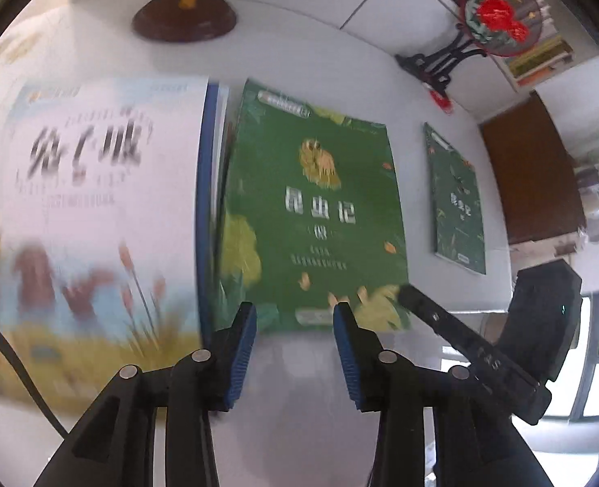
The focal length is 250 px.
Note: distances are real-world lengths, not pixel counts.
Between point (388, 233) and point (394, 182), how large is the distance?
6.3 cm

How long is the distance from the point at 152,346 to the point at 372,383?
0.331 ft

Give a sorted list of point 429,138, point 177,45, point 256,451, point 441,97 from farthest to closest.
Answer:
1. point 441,97
2. point 429,138
3. point 177,45
4. point 256,451

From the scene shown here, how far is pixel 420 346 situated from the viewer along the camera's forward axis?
0.838ft

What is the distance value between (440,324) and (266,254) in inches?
5.43

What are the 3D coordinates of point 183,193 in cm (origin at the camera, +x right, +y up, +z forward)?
(-6.1, 2.7, 12.1)

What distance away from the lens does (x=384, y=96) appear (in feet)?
1.008

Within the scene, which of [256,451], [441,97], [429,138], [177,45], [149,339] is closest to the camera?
[149,339]

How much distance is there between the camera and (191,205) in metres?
0.122

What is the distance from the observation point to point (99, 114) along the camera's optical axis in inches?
3.95

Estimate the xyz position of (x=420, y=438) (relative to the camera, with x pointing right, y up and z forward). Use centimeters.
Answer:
(3.1, -4.8, 4.2)

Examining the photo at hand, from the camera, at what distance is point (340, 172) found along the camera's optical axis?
21.7 cm

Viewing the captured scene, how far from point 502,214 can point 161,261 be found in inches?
26.49

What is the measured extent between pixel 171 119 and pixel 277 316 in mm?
145

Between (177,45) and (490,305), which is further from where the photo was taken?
(490,305)

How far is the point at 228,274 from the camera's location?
6.06 inches

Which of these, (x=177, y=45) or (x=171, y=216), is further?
(x=177, y=45)

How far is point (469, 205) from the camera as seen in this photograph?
0.351m

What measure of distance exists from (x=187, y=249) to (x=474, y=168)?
521mm

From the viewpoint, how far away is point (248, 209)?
0.561 ft

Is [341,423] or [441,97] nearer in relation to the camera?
[341,423]

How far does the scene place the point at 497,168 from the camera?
1.595 ft

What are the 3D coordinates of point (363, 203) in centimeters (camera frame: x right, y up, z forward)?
(5.8, 3.6, 22.1)
